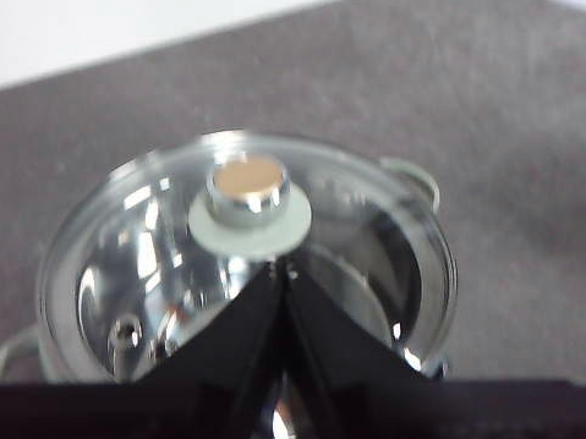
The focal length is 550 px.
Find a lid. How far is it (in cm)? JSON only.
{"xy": [165, 242], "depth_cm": 39.5}
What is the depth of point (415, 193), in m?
0.370
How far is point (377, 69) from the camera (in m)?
0.779
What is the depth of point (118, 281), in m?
0.366
